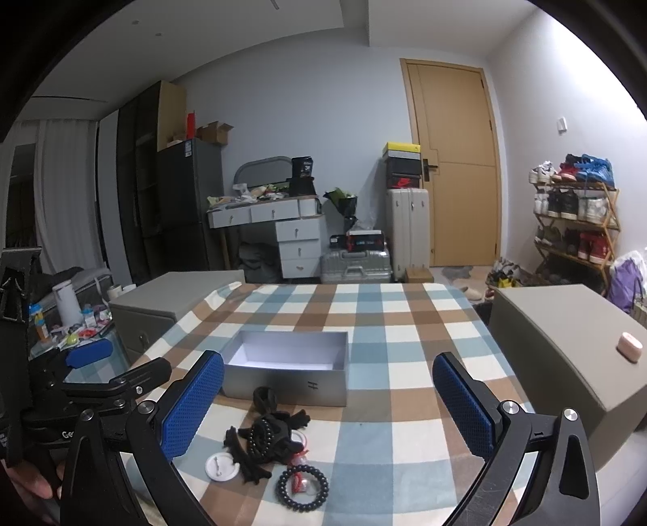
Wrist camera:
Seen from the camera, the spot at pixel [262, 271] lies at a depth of 2.11 meters.
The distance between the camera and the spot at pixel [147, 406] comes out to 0.06 meters.
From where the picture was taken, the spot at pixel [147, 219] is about 2.06 meters away.
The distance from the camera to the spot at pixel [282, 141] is 2.06 meters.
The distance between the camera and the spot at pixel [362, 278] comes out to 1.64 meters.
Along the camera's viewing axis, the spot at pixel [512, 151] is 1.66 meters out.
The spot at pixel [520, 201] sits 1.72 meters from the camera.
